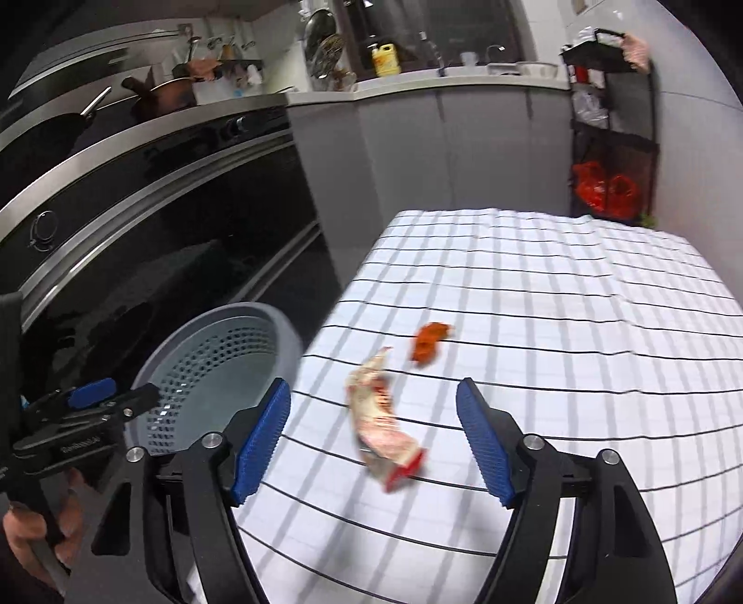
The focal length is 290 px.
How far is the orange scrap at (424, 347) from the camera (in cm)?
27.8
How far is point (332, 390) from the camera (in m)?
0.26
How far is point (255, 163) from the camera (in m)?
0.56
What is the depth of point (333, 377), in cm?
27.1
